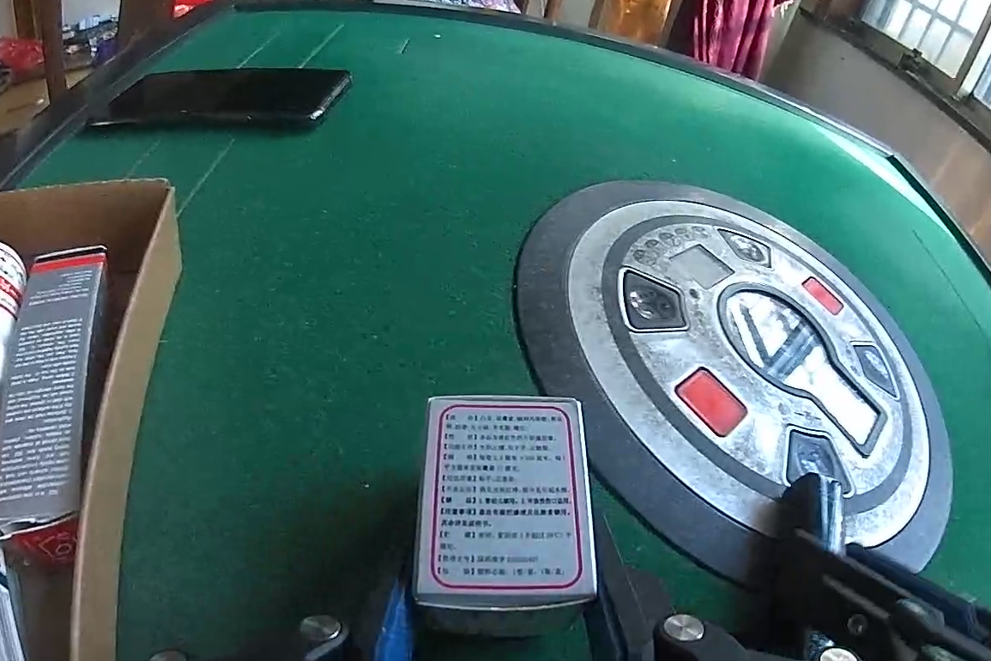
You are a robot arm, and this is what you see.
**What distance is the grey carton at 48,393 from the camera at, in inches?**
3.7 inches

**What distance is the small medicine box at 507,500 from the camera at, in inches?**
4.0 inches

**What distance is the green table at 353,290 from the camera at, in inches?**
6.8 inches

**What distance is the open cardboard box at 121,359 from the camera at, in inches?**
4.0 inches

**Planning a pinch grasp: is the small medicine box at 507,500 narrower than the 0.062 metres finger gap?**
yes

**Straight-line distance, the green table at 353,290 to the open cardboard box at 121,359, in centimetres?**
8.5 centimetres

